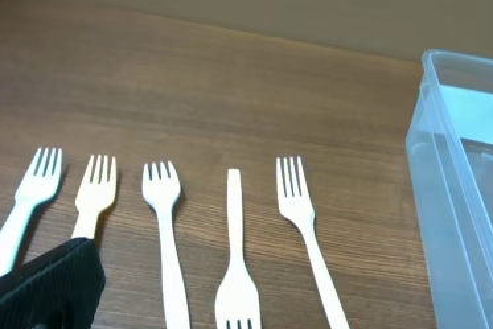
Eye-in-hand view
Q: Tell me whether the white plastic fork near x=294, y=193 sits left of the fingers. Write 1 for yes and 0 for no.
A: 1
Q: How far does the hand have to reach forward to get level with the white plastic fork near x=294, y=193? Answer in metres. Answer in a sentence.
A: Counting only the direction the gripper points, the white plastic fork near x=294, y=193 is ahead of the jaw tips by 0.216 metres.
